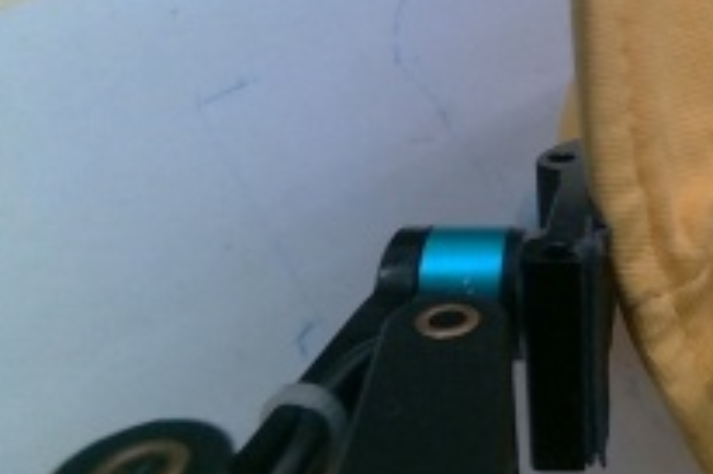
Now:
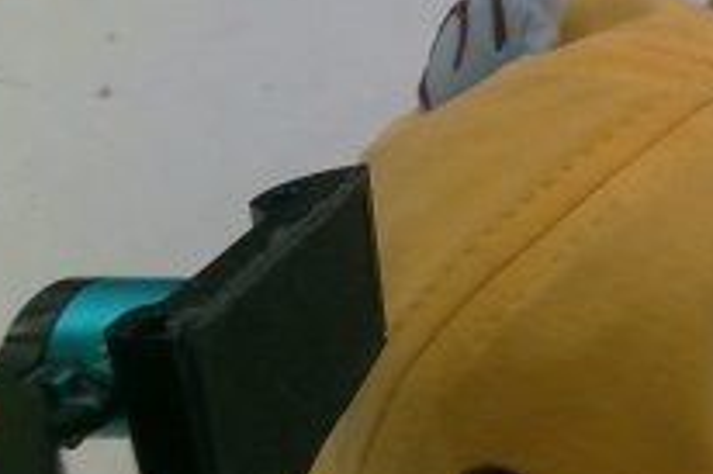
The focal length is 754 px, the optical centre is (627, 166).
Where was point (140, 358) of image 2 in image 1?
on the gripper
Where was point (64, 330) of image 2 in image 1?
on the gripper
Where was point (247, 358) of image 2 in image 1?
on the gripper
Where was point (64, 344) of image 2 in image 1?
on the gripper
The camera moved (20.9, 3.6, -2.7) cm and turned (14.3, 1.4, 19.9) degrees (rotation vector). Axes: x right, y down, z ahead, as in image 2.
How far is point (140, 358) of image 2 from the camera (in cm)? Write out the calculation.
Same point in image 1: it moves with the camera, so can't triangulate
Depth: about 5.7 cm
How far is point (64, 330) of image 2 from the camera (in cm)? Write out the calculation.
Same point in image 1: it moves with the camera, so can't triangulate
Depth: about 6.9 cm
